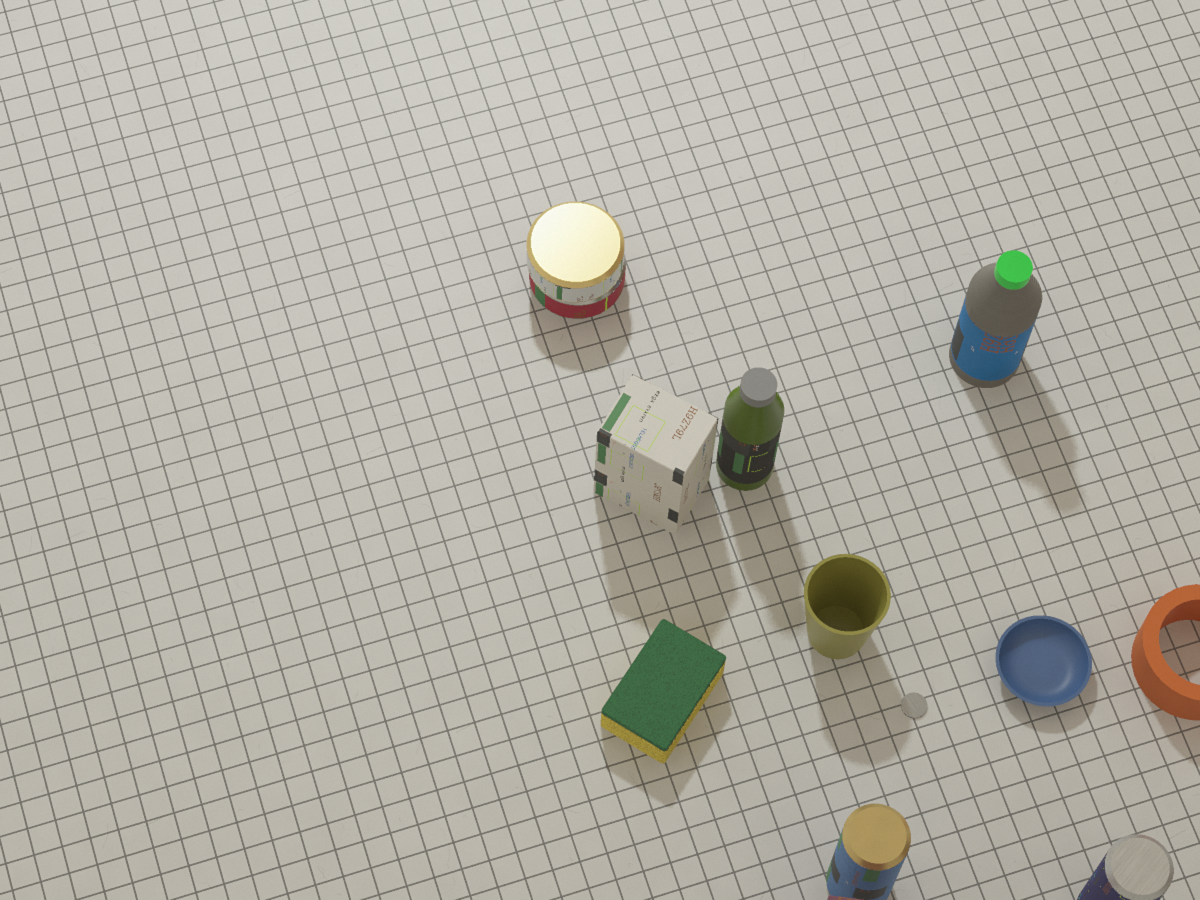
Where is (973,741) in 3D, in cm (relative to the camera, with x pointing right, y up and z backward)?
(30.9, -24.1, -235.5)

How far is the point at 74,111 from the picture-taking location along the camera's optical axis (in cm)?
258.0

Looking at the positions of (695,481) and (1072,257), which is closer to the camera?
(695,481)

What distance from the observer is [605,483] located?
7.899 feet

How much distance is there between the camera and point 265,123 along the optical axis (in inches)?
101.57

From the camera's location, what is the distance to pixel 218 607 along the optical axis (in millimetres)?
2386

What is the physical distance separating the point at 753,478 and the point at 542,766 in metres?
0.307

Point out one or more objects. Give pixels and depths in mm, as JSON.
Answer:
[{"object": "bottle", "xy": [996, 321], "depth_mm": 2380}]

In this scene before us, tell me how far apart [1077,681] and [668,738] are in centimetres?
34.9

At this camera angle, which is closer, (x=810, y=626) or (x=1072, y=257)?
(x=810, y=626)

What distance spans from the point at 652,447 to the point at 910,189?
416mm

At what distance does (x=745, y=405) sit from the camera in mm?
2321

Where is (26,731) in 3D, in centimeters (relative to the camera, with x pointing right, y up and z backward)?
(-47.1, -23.1, -233.7)

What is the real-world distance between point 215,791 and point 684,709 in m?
0.388

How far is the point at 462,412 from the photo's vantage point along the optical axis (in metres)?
2.466

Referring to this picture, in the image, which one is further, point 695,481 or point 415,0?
point 415,0

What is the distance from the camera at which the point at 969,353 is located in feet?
8.026

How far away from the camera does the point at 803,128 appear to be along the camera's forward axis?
2.593 meters
